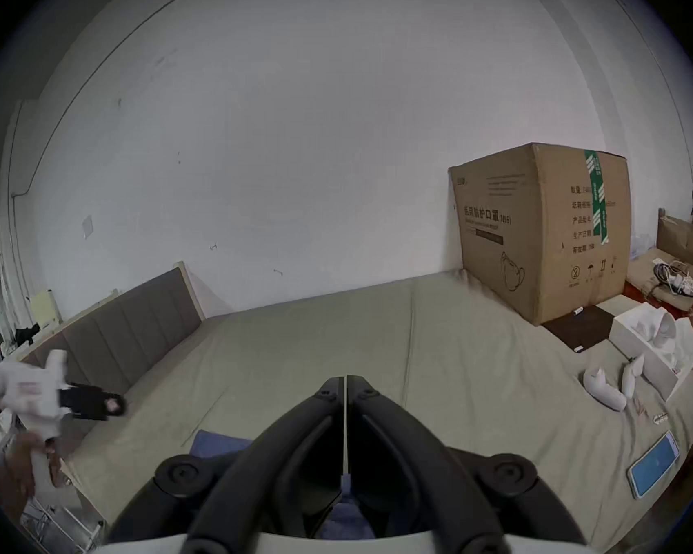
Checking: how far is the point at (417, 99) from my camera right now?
Approximately 85.2 centimeters
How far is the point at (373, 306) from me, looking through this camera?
Approximately 90.5 centimeters
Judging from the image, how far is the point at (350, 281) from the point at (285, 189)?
Approximately 55.0 centimeters
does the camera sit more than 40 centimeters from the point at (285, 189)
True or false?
True
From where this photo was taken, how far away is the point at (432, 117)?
Approximately 87.6 centimeters
